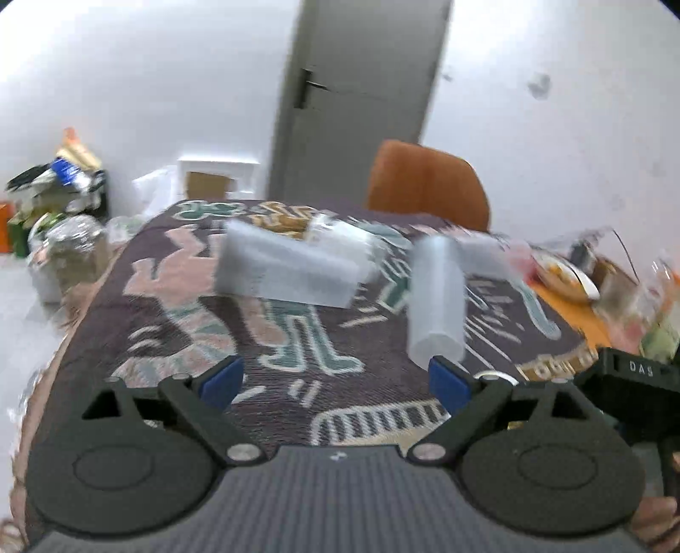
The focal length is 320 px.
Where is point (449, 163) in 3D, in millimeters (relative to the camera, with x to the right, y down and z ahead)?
(378, -405, 960)

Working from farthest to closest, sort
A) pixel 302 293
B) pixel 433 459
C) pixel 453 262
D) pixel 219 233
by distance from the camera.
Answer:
pixel 219 233
pixel 453 262
pixel 302 293
pixel 433 459

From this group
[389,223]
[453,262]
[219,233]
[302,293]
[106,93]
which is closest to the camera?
[302,293]

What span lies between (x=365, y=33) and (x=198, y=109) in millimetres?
1005

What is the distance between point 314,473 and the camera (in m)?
0.05

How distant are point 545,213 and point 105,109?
2.18 meters

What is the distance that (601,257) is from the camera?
711 mm

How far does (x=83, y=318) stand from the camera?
25.5 centimetres

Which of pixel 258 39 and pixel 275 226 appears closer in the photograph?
pixel 275 226

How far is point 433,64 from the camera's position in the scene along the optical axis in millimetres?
1511

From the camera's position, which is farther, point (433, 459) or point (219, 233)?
point (219, 233)

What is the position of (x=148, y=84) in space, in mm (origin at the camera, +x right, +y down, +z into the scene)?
(-1002, -1064, 1205)

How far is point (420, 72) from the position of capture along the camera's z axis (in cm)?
153.1

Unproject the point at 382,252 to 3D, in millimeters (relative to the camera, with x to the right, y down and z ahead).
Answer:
(57, -41, 399)

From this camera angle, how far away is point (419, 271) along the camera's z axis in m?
0.37

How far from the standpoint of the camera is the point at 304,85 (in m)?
1.45

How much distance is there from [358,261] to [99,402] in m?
0.33

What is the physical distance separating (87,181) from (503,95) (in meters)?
2.08

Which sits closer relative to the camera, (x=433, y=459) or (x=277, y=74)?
(x=433, y=459)

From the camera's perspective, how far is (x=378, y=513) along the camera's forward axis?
0.04 metres

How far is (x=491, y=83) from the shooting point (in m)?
1.15

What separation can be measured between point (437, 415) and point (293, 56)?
5.697 ft

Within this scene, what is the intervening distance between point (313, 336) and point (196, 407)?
24.2 cm
